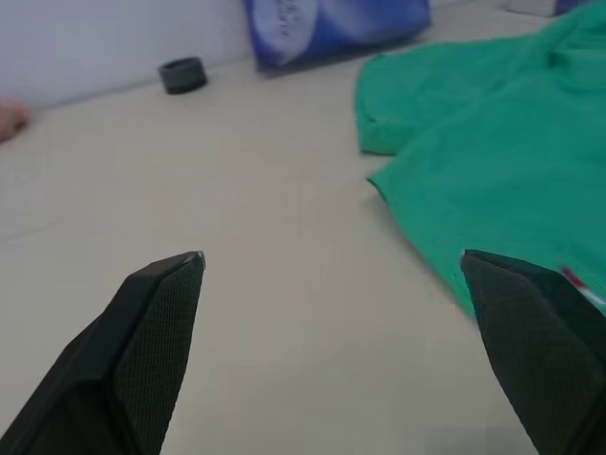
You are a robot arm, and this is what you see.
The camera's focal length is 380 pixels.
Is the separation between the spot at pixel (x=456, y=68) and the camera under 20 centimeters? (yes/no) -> No.
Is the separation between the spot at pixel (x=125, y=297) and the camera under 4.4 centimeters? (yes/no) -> No.
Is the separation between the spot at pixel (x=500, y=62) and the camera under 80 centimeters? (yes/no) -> Yes.
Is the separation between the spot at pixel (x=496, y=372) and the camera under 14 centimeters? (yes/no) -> Yes.
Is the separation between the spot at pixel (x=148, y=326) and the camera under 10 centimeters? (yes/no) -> Yes.
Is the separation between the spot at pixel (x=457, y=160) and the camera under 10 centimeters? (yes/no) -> No.
